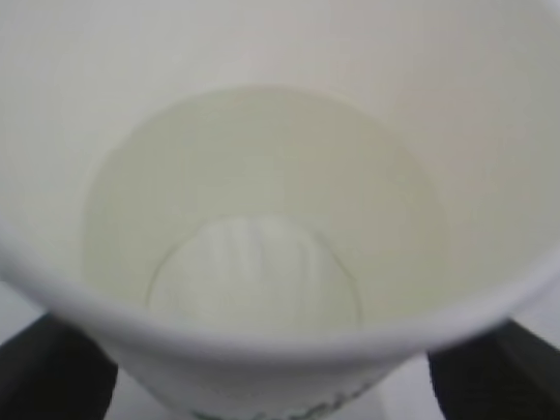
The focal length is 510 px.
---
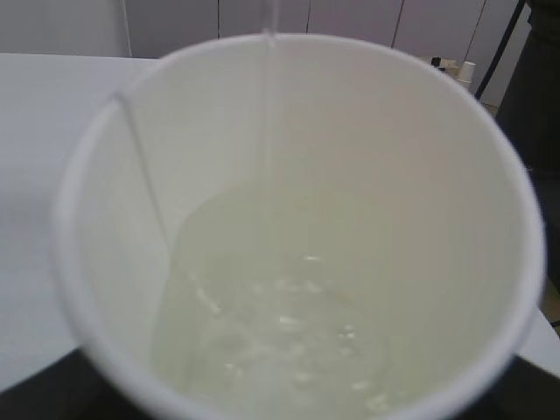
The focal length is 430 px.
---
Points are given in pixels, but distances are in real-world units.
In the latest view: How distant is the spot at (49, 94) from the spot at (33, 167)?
~0.128 metres
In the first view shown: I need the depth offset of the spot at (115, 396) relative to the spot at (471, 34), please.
~0.057 metres
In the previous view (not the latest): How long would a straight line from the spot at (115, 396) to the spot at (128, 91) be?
~0.092 metres
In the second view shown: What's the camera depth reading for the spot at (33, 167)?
~0.326 metres
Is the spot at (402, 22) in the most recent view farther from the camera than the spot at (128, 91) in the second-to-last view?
yep
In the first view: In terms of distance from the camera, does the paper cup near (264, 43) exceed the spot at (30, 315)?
nope
